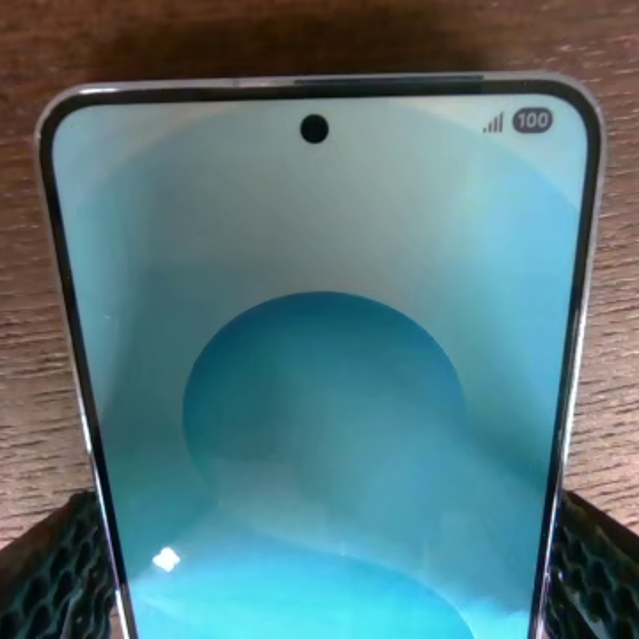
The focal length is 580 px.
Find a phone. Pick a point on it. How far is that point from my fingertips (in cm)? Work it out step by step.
Where the fingertips would meet: pixel (327, 524), depth ≈ 9.5 cm
Phone: pixel (325, 229), depth ≈ 7.5 cm
Forward = object depth - fingertip depth = 7.5 - 9.5 = -2.0 cm
Right of the fingertips ≈ 0.0 cm
Down from the fingertips ≈ -4.5 cm
Distance = √(forward² + right² + down²) = √((-2.0)² + 0.0² + (-4.5)²) = 4.9 cm
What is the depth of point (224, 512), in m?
0.086
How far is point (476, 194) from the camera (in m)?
0.074
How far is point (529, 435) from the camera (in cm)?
8.5
